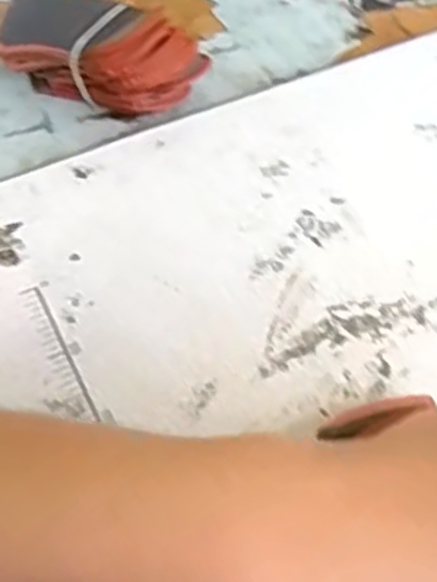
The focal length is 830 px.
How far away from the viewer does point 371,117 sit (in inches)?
23.73

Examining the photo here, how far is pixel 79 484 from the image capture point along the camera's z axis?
0.20 metres

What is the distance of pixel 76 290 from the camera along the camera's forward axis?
518 mm

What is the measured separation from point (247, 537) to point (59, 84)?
0.51 metres

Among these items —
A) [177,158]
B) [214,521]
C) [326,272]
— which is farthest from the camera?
[177,158]

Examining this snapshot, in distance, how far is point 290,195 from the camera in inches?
22.11

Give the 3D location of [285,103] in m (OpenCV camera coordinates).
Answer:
(0.051, -0.142, 0.612)

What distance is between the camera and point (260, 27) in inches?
27.83

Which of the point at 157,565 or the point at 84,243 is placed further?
the point at 84,243

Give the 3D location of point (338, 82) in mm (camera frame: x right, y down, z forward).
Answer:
(93, -162, 626)

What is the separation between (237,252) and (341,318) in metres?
0.08

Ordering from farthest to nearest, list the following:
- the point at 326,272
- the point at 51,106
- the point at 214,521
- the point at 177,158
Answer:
the point at 51,106 > the point at 177,158 > the point at 326,272 > the point at 214,521

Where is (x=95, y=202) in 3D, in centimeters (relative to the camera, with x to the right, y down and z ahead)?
(-8.2, -6.0, 55.9)

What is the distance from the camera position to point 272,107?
60.9 centimetres

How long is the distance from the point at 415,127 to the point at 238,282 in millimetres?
195

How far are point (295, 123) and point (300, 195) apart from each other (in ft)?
0.23

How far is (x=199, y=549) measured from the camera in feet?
0.61

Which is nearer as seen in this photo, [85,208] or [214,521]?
[214,521]

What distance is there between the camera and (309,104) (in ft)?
2.00

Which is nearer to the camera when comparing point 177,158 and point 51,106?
point 177,158

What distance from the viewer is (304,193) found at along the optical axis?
22.13 inches

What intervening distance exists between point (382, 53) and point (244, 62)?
11.4cm

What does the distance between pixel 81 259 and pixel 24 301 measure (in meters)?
0.04
